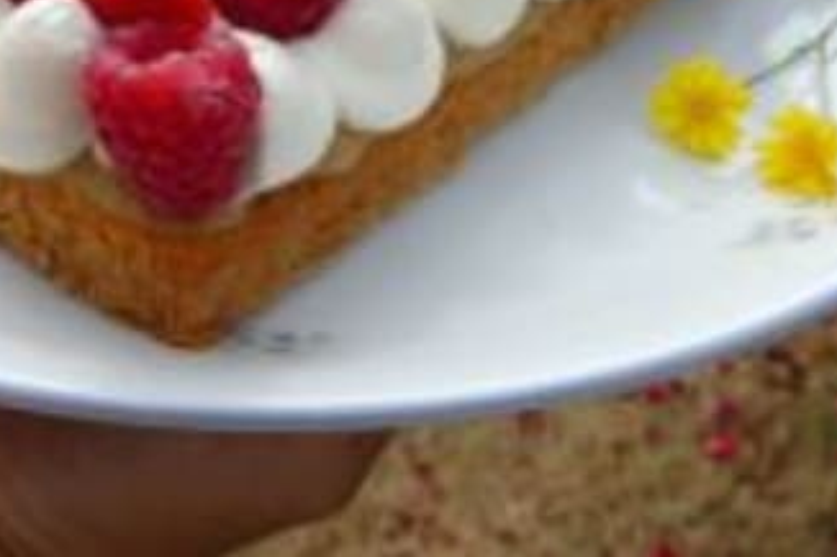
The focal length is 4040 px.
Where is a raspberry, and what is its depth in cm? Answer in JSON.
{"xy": [175, 114], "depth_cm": 44.8}
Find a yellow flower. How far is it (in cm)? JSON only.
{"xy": [699, 109], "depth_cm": 49.6}
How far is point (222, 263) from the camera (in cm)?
45.6
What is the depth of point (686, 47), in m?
0.518
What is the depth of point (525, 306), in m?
0.463
